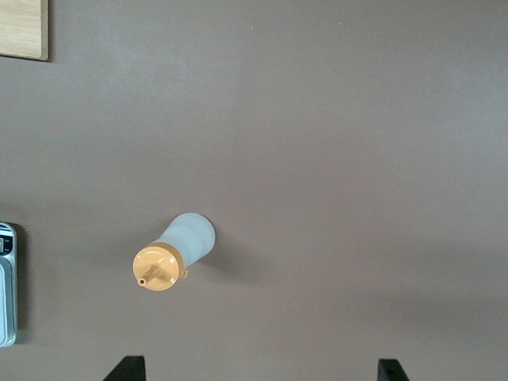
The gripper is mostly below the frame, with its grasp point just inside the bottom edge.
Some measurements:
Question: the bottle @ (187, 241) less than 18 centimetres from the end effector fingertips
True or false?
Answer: False.

